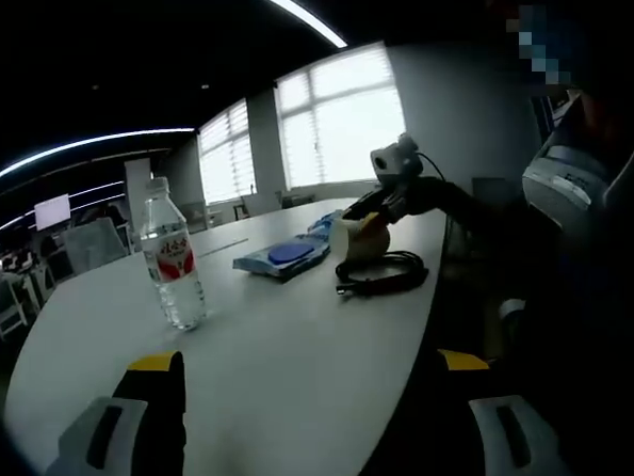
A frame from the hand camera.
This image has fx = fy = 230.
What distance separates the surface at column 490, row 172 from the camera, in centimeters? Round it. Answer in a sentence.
Measured from the camera, the surface at column 490, row 172 is 173 centimeters away.
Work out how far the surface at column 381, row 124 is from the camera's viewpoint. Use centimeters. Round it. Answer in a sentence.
The estimated depth of the surface at column 381, row 124 from the camera is 230 centimeters.
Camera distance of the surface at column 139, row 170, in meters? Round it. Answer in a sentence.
The range from the camera to the surface at column 139, row 170 is 4.24 meters.
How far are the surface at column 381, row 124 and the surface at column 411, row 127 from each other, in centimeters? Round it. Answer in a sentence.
The estimated distance from the surface at column 411, row 127 to the surface at column 381, row 124 is 36 centimeters.
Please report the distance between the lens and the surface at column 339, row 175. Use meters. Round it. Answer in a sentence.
The camera sees the surface at column 339, row 175 at a depth of 2.78 meters.
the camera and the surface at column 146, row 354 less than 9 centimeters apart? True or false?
false
